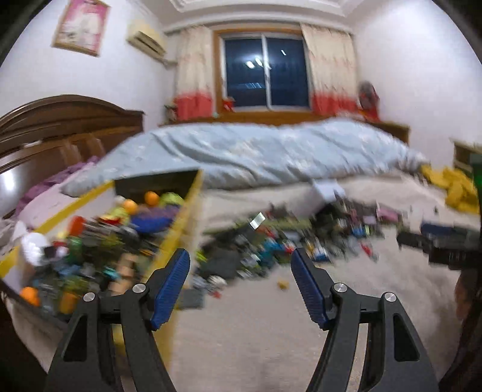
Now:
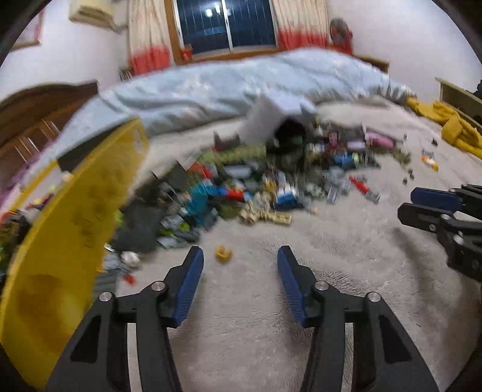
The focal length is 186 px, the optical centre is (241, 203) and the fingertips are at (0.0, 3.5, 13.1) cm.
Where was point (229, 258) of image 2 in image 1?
[286, 287]
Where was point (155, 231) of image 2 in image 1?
[236, 266]
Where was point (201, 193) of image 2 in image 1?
[269, 247]
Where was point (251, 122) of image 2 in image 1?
[302, 203]
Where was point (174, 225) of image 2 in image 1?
[250, 264]
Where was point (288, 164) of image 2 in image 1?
[321, 233]
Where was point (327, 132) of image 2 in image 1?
[350, 210]
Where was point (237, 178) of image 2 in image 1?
[291, 240]
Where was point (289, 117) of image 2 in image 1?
[328, 204]
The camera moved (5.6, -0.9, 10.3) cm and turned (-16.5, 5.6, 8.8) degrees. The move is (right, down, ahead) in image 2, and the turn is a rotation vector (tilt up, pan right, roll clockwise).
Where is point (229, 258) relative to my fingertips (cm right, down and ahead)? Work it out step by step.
In image 1: (286, 287)
Lens distortion: too large to triangulate
Depth ≈ 13.9 cm
Right of the camera ≈ -0.9 cm
Down from the camera ≈ 4.3 cm
Offset = (right, down, depth) − fingertips = (-0.9, 4.3, 13.9) − (0.0, 3.5, 13.1) = (-0.9, 0.8, 0.8) cm
Would the fingertips close on that exact spot? maybe
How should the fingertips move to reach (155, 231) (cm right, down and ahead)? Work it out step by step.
In image 1: (236, 266)
Lens distortion: too large to triangulate
Depth ≈ 15.6 cm
Right of the camera ≈ -7.9 cm
Down from the camera ≈ 2.6 cm
Offset = (right, down, depth) − fingertips = (-7.9, 2.6, 15.6) − (0.0, 3.5, 13.1) = (-7.9, -0.9, 2.5) cm
Would the fingertips close on that exact spot? no
